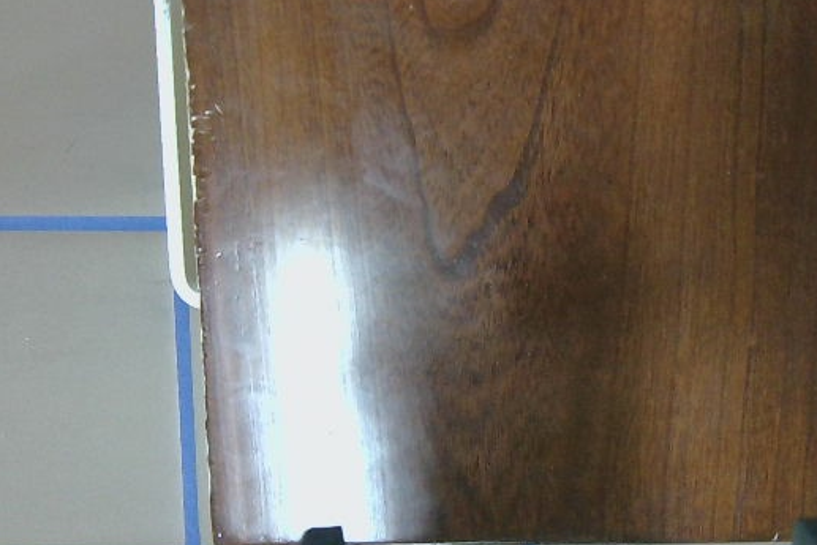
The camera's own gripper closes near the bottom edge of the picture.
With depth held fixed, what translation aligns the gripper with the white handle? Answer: Left by 168 mm, up by 148 mm.
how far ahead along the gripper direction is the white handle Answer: Approximately 188 mm.
